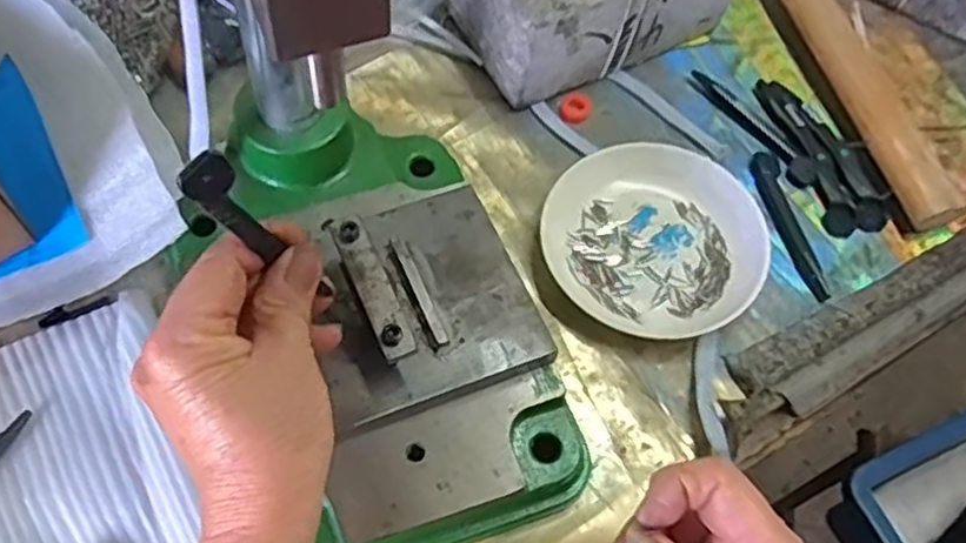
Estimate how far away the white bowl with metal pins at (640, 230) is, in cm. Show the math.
Opposite edges: (539, 242), (771, 242)
Physical size ~ 12.7 cm
Size in the image = 771 - 539 = 232 px
Focal length ~ 800 px
Distance from the camera = focal length * physical size / size in the image = 800 * 12.7 / 232 = 43.8 cm
